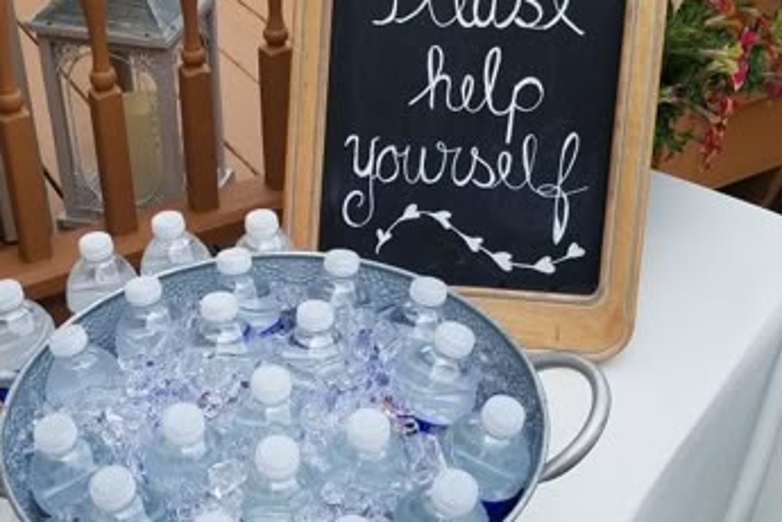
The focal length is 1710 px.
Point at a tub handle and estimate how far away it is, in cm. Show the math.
Location: (590, 421)
Edges: (574, 466), (579, 355)
Span in the image = √((579 - 574)² + (466 - 355)²) = 111 px
Physical span ≈ 8.5 cm
Depth = focal length × physical span / span in the image = 1710 × 8.5 / 111 = 130.9 cm
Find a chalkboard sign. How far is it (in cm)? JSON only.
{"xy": [483, 76], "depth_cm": 173.0}
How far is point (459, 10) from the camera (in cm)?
171.9
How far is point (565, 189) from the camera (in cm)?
173.0
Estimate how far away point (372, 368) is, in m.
1.448
